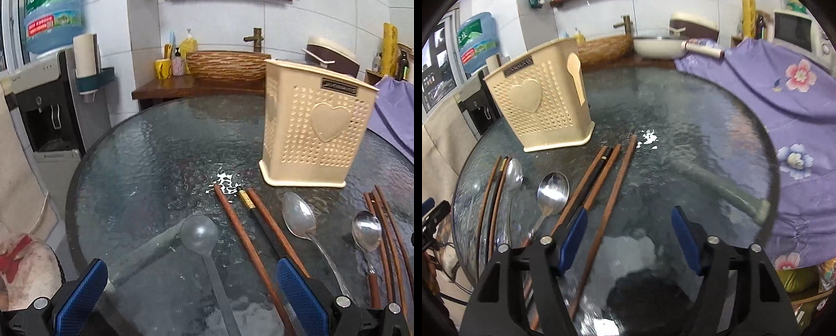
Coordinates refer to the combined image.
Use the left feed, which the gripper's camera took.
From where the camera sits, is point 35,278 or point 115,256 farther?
point 35,278

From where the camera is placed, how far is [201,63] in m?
0.792

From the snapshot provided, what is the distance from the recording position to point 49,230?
869 millimetres

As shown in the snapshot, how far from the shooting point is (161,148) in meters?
0.367

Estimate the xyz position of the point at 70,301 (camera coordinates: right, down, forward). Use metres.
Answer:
(-0.054, 0.051, 0.058)

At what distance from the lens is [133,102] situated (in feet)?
2.980

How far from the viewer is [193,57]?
0.800m

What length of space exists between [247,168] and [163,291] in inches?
8.31

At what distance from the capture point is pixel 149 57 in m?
0.955

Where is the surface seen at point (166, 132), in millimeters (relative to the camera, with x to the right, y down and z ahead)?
(-82, -76, 429)

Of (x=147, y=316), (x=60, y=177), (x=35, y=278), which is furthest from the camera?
(x=60, y=177)

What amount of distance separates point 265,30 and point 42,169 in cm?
138.6

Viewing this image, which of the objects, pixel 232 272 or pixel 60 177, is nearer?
pixel 232 272

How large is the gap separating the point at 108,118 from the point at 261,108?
74.5 centimetres

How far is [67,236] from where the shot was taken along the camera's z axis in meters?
0.195

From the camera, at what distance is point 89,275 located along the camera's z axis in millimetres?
78

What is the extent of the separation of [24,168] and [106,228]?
89.1 cm

